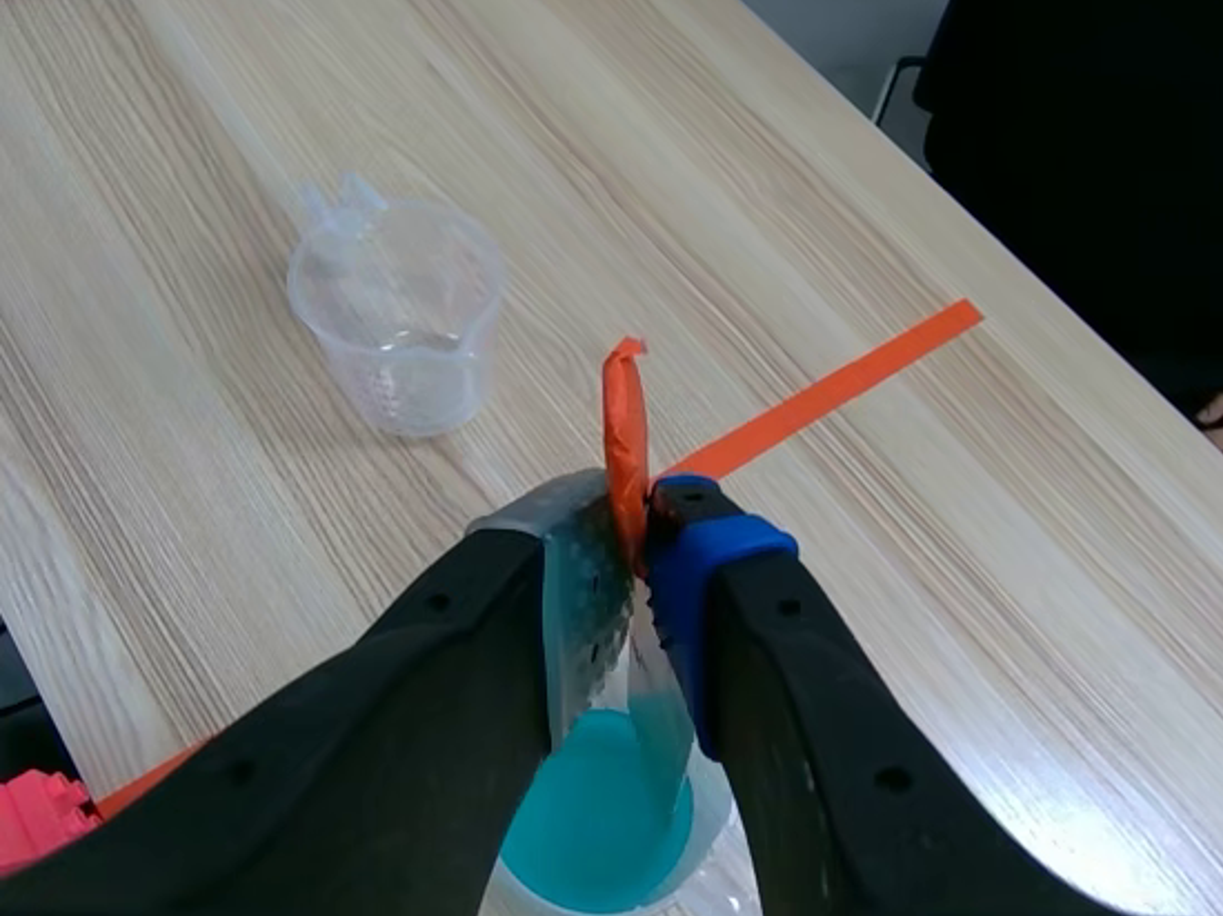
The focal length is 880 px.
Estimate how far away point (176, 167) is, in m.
0.499
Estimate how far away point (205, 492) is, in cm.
41.4
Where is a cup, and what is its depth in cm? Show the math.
Location: (392, 281)
Edges: (375, 424), (408, 200)
Span in pixels = sqrt((408 - 375)^2 + (424 - 200)^2) = 226 px
Real span: about 11.0 cm
Depth = focal length * real span / span in pixels = 880 * 11.0 / 226 = 42.8 cm
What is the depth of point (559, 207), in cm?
54.1
